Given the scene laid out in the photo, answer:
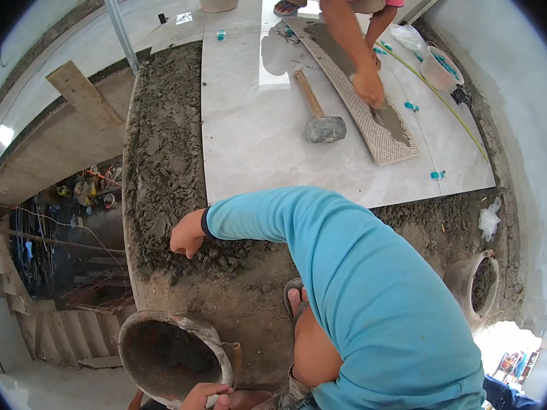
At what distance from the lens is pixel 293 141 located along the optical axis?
0.58 m

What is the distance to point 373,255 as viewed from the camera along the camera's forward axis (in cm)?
17.3

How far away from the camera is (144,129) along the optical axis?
53.9cm

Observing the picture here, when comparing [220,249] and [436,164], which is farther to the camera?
[436,164]

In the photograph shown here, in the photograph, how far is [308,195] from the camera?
0.878 ft

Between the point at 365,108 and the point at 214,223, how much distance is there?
0.59 meters

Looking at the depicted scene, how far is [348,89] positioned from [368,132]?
0.579 feet

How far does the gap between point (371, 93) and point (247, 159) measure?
40.3 cm

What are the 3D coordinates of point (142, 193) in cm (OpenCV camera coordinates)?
(-37.2, -4.0, 51.4)

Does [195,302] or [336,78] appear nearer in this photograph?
[195,302]

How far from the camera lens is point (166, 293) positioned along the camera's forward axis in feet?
1.72

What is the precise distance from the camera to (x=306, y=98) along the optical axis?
0.58 metres

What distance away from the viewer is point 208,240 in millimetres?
543

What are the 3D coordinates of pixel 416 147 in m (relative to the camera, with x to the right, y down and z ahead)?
(0.511, -0.217, 0.608)

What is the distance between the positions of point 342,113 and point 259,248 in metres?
0.48

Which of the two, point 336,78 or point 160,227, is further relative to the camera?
point 336,78

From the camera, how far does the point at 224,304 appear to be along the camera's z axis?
1.753ft

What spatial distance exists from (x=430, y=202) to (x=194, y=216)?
0.78 meters

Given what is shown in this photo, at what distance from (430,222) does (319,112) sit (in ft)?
1.88

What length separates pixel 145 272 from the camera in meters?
0.52

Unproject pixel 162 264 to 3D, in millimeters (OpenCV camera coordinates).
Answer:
(-323, 168, 533)
